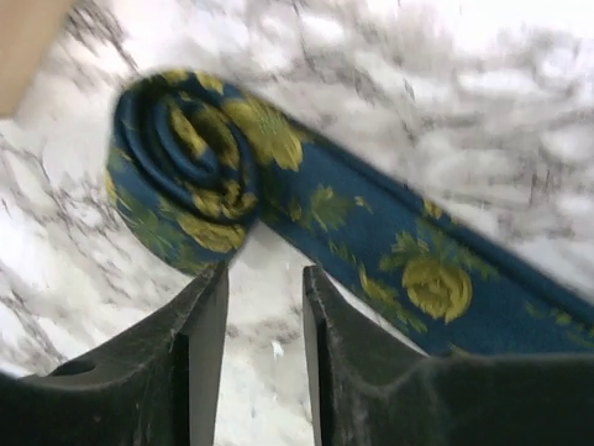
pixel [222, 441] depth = 268 millimetres
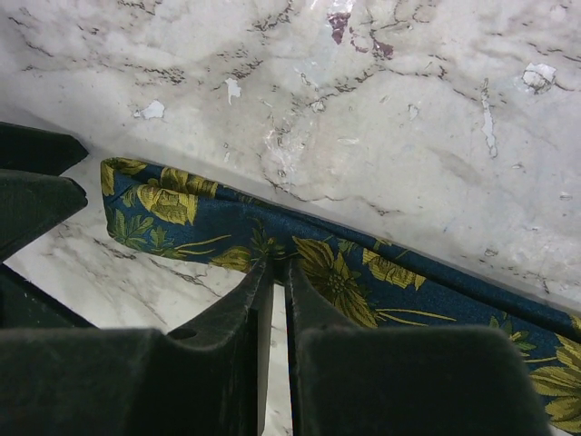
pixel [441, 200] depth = 123 millimetres
